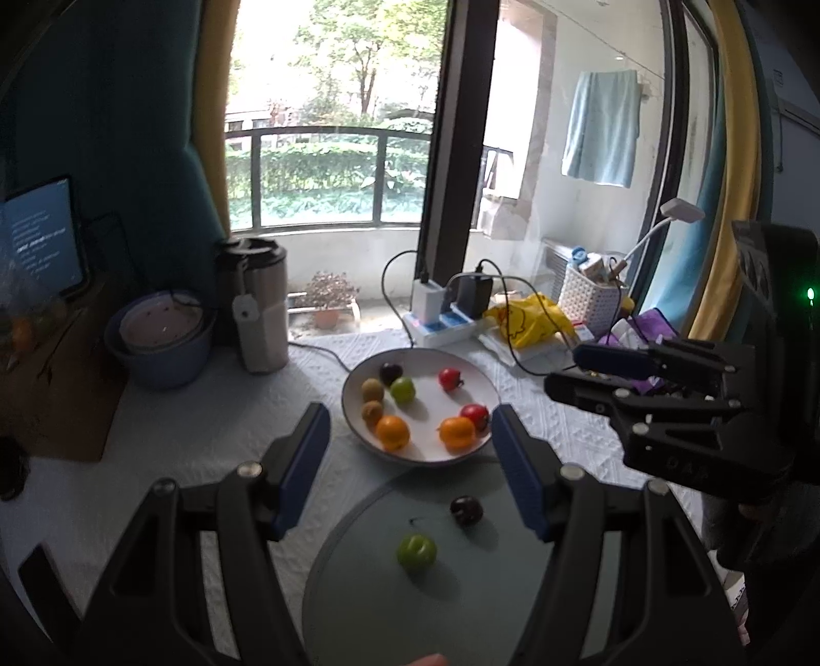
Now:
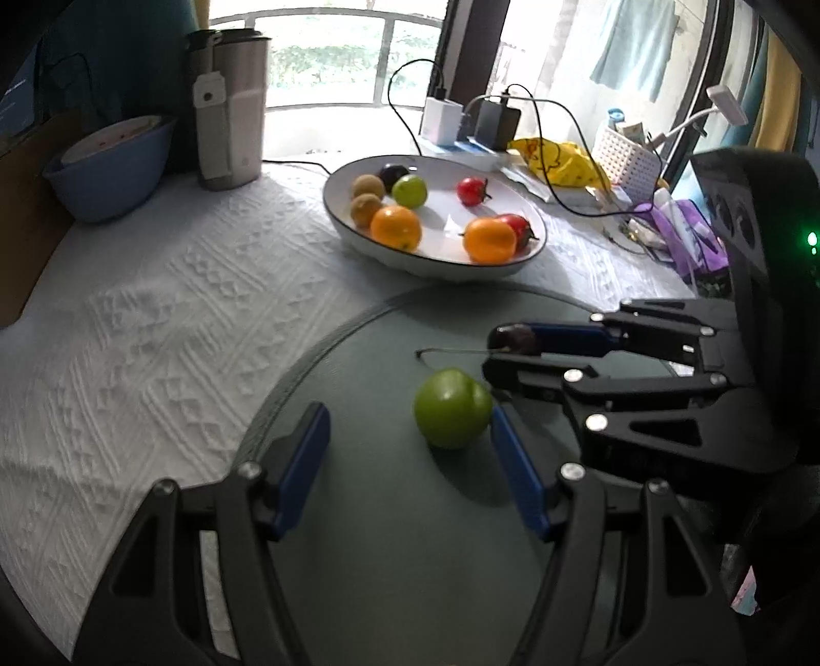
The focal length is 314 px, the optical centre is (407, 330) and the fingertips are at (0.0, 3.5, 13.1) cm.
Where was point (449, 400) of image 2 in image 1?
[420, 554]
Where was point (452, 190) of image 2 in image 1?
[435, 376]
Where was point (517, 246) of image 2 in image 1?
[479, 430]
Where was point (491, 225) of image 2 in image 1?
[457, 423]
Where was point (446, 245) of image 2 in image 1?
[429, 435]
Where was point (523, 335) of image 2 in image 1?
[471, 505]
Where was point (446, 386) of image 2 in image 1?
[421, 544]
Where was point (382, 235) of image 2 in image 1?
[383, 441]
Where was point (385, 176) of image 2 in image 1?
[384, 374]
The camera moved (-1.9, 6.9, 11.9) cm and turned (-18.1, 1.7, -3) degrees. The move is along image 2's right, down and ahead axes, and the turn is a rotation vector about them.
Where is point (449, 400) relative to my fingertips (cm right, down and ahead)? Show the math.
Same point in image 1: (420, 554)
Lens distortion: large, but it mostly cancels out here
With the camera's turn undone = (420, 554) rotated by (18.1, -1.7, 3) degrees = (402, 428)
Parallax in x = 402 - 449 = -47 px
Pixels from centre = 402 - 407 = -5 px
Depth = (focal length * move right - pixels from centre * move ahead) / parallax = (314 * (-1.9) - (-5) * 11.9) / (-47) = (-596.6 - (-59.5)) / (-47) = -537.1 / (-47) = 11.4 cm
Right of the camera = (x - centre x) * depth / focal length = (449 - 407) * 11.4 / 314 = 1.5 cm
Down from the camera = (y - centre y) * depth / focal length = (400 - 330) * 11.4 / 314 = 2.5 cm
Offset = (right, down, depth) - fingertips = (1.5, 2.5, 11.4) - (0.0, 3.5, 13.1) = (1.5, -1.0, -1.7) cm
Would closing now pinch that exact spot? maybe
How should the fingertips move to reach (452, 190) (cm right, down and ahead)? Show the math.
Same point in image 1: (435, 376)
Lens distortion: too large to triangulate
Estimated depth: about 28.3 cm
Right of the camera: about 4.4 cm
Down from the camera: about -13.7 cm
Offset = (right, down, depth) - fingertips = (4.4, -13.7, 28.3) - (0.0, 3.5, 13.1) = (4.4, -17.2, 15.2) cm
Would closing now pinch that exact spot? no
